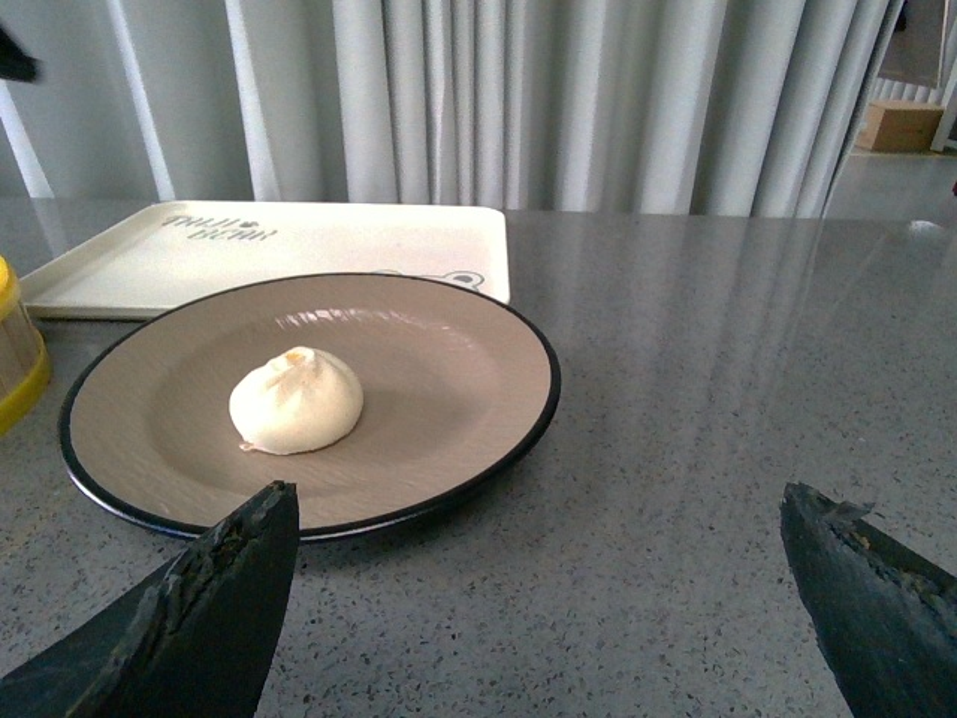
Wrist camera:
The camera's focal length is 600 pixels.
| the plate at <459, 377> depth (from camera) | 322 mm |
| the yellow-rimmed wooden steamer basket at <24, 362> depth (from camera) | 332 mm |
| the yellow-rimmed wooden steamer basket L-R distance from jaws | left 265 mm |
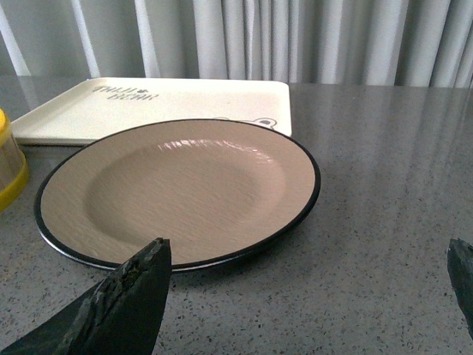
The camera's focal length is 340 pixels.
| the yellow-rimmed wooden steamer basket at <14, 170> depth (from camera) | 334 mm |
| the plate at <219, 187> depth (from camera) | 324 mm |
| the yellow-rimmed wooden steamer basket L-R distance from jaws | left 266 mm |
